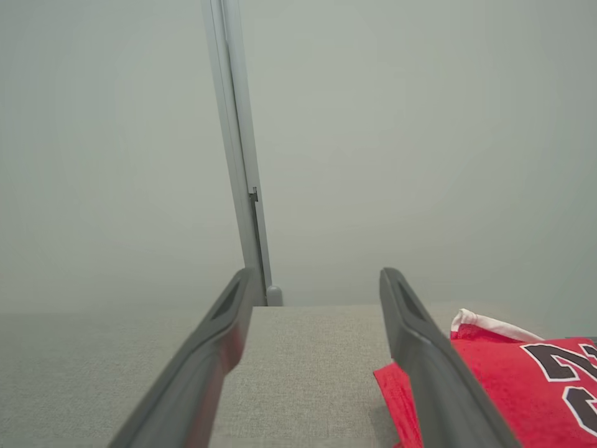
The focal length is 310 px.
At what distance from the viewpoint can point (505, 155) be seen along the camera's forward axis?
2.150 ft

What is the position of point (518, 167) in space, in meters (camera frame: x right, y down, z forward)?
(0.484, -0.125, 0.660)

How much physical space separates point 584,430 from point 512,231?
60.7 centimetres

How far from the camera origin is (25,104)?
0.735 meters

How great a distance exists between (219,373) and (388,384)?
0.214 m

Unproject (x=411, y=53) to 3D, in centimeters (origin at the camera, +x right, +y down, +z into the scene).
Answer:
(22.5, -33.8, 62.3)

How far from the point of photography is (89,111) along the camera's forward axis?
0.726 metres

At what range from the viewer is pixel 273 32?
2.106ft

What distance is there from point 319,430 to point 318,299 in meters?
0.562

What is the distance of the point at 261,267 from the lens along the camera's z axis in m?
0.815

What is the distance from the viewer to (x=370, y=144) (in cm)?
68.3

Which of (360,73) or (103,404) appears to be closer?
(103,404)

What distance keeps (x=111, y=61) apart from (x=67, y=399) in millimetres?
669

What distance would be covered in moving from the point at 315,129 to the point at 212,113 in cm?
22.9

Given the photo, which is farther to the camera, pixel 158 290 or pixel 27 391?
pixel 158 290

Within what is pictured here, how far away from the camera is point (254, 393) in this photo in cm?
30.4

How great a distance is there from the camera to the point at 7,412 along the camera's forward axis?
0.300 m

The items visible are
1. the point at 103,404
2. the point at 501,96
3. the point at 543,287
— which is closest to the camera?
the point at 103,404

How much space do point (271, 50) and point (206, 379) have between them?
0.702 meters

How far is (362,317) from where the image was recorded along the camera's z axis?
0.440m

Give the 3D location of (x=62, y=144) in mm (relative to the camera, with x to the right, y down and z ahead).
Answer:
(-562, -188, 756)

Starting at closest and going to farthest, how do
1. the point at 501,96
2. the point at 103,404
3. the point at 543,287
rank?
the point at 103,404 → the point at 501,96 → the point at 543,287
